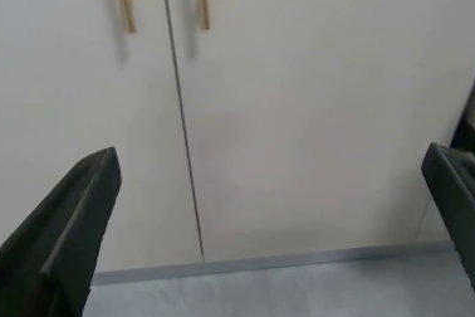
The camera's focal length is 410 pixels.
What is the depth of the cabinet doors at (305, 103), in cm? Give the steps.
Real size ~ 39.5 cm
Edge pixels: (185, 103), (464, 103)
Size in pixels = 464 - 185 = 279 px
Distance = focal length * real size / size in pixels = 410 * 39.5 / 279 = 58.0 cm
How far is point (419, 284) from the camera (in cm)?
84.6
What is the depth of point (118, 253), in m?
0.701
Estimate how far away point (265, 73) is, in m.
0.510
